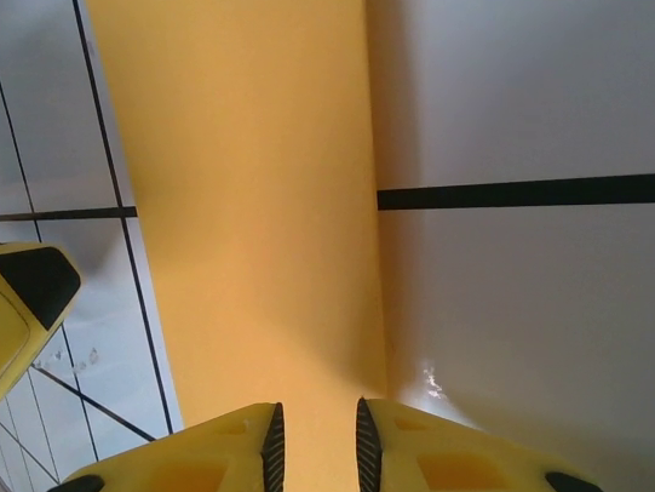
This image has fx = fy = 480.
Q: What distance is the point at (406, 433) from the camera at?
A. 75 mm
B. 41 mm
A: A.
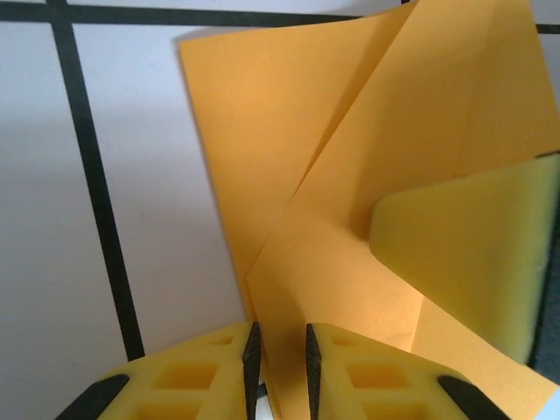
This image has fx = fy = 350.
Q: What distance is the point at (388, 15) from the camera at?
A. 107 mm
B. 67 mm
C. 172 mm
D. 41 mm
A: A.
